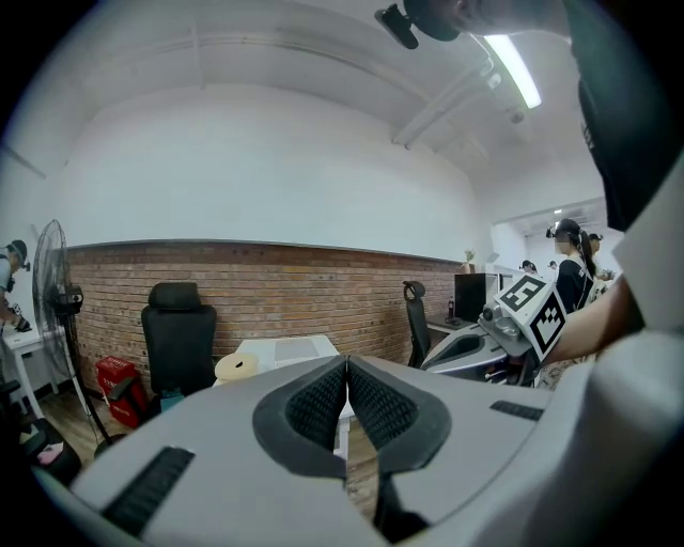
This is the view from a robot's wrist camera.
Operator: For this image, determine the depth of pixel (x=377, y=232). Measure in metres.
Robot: 1.33 m
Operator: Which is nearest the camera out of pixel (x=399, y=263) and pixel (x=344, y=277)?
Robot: Pixel (x=344, y=277)
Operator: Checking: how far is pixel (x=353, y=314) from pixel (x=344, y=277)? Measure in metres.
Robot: 0.33 m
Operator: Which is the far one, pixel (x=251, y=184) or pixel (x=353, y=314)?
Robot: Pixel (x=353, y=314)
